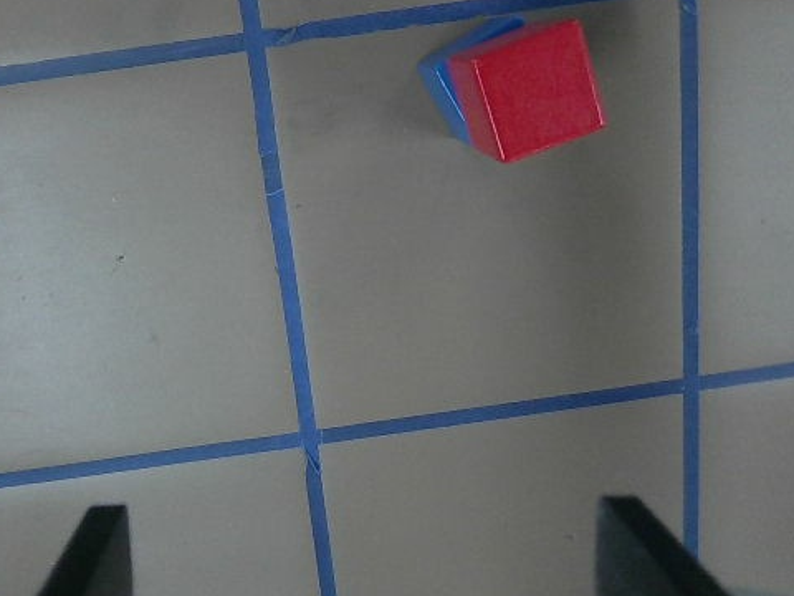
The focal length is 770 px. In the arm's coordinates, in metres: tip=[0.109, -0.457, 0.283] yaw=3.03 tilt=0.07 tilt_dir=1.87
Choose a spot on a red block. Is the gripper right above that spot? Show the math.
Red block: at (526, 91)
Where the gripper would land: (307, 251)
Gap right in the image ≈ 0.093 m
Gap up in the image ≈ 0.088 m
Image right, in the arm's axes = (cos(yaw), sin(yaw)) = (cos(3.03), sin(3.03)) = (-0.994, 0.111)
Image up, in the arm's axes = (-sin(yaw), cos(yaw)) = (-0.111, -0.994)
Move = gap right × image right + gap up × image up = 0.093 × (-0.994, 0.111) + 0.088 × (-0.111, -0.994) = (-0.102, -0.077) m
New position = tip + move = (0.109, -0.457) + (-0.102, -0.077) = (0.007, -0.534) m
Distance to move = √((-0.102)² + (-0.077)²) = 0.128 m
Lined up (within 0.02 m)? 0.128 ≥ 0.02, so no
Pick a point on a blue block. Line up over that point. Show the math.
Blue block: at (435, 65)
Where the gripper would land: (307, 251)
Gap right in the image ≈ 0.063 m
Gap up in the image ≈ 0.102 m
Image right, in the arm's axes = (cos(yaw), sin(yaw)) = (cos(3.03), sin(3.03)) = (-0.994, 0.111)
Image up, in the arm's axes = (-sin(yaw), cos(yaw)) = (-0.111, -0.994)
Move = gap right × image right + gap up × image up = 0.063 × (-0.994, 0.111) + 0.102 × (-0.111, -0.994) = (-0.074, -0.094) m
New position = tip + move = (0.109, -0.457) + (-0.074, -0.094) = (0.035, -0.551) m
Distance to move = √((-0.074)² + (-0.094)²) = 0.120 m
Lined up already (within 0.02 m)? 0.120 ≥ 0.02, so no
